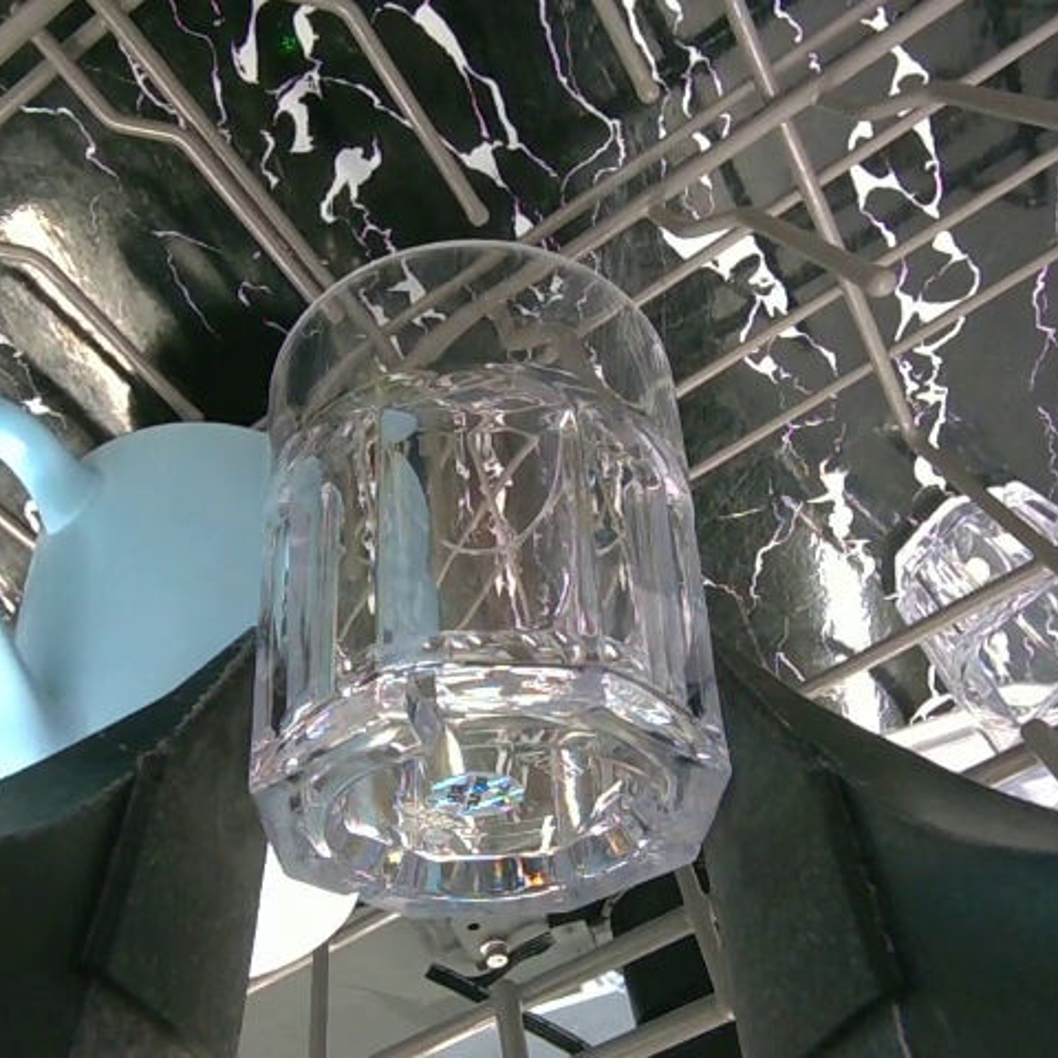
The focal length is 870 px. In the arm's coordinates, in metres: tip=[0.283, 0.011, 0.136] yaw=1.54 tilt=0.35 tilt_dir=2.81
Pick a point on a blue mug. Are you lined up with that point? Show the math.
Blue mug: at (115, 574)
Spot straight below the gripper: (487, 650)
Gap right in the picture ≈ -0.070 m
Gap up in the picture ≈ 0.001 m
Picture right, in the arm's axes = (cos(yaw), sin(yaw)) = (cos(1.54), sin(1.54)) = (0.031, 1.000)
Picture up, in the arm's axes = (-sin(yaw), cos(yaw)) = (-1.000, 0.031)
Move = gap right * picture right + gap up * picture up = -0.070 * (0.031, 1.000) + 0.001 * (-1.000, 0.031) = (-0.003, -0.070) m
New position = tip + move = (0.283, 0.011) + (-0.003, -0.070) = (0.280, -0.059) m
Distance to move = sqrt((-0.003)^2 + (-0.070)^2) = 0.070 m
Lined up (within 0.02 m)? 0.070 >= 0.02, so no
